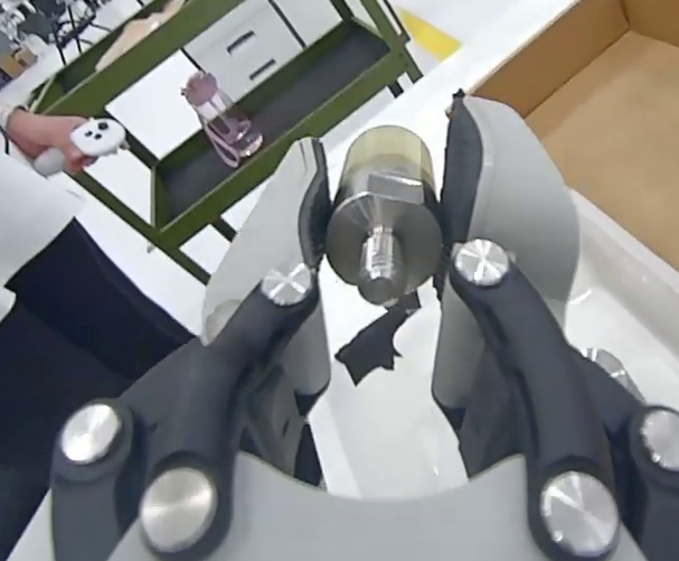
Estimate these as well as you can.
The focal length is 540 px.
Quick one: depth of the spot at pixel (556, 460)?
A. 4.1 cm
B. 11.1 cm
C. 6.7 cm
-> C
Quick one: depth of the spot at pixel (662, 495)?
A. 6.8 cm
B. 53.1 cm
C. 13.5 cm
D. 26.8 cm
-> A
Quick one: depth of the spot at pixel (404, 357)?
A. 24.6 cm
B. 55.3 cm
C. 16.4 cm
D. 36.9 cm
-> D
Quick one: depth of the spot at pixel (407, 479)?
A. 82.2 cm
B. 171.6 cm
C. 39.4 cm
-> C
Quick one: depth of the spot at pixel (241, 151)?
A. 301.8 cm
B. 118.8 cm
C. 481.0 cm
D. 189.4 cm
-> B
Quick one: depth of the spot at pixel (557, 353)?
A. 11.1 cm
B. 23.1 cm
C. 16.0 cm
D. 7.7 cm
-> D
